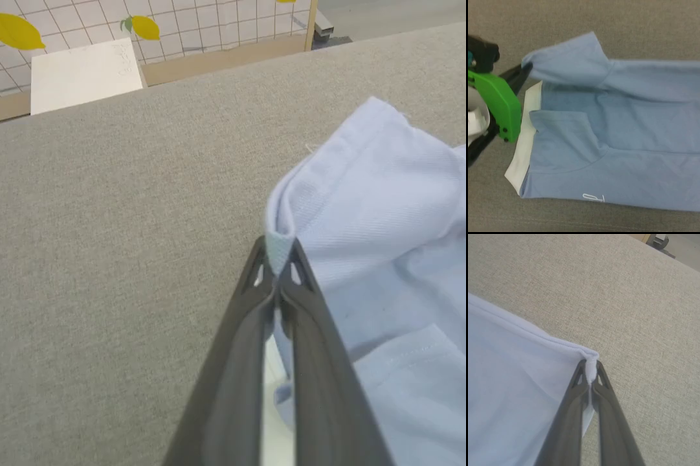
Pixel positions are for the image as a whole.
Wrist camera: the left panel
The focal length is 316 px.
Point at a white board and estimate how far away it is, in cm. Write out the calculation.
Position in the image: (85, 71)
Endpoints: (30, 86), (136, 62)
Size in the image = sqrt((136 - 30)^2 + (86 - 62)^2) = 109 px
Real size ≈ 22.2 cm
Distance from the camera = focal length * real size / size in the image = 316 * 22.2 / 109 = 64.4 cm
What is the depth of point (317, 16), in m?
0.896
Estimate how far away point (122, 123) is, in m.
0.301
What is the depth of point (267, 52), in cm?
87.6
